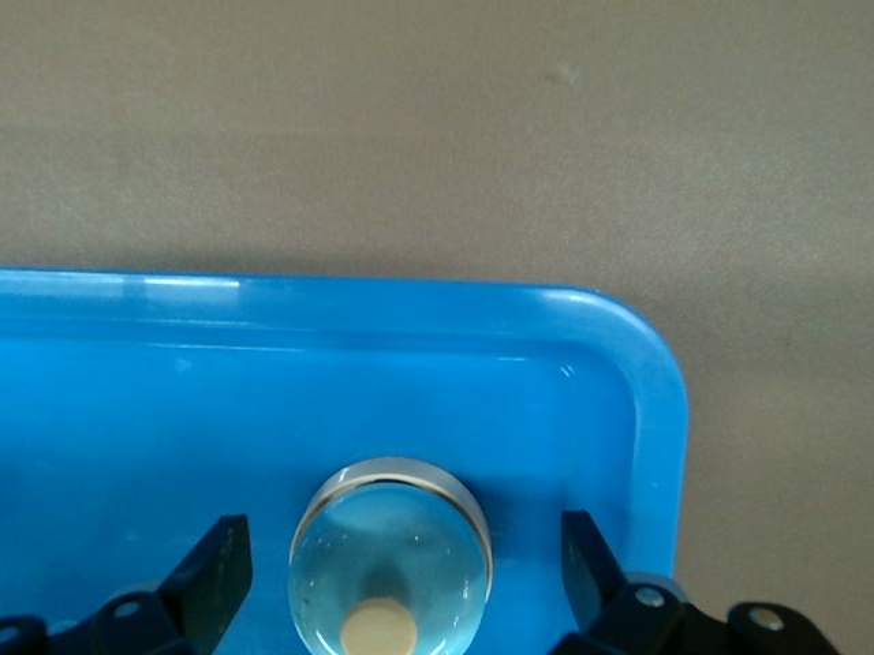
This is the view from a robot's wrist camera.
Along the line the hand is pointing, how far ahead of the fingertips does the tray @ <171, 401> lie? 1.1 cm
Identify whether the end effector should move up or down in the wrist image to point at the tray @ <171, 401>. up
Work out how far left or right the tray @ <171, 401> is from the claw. left: 7.6 cm
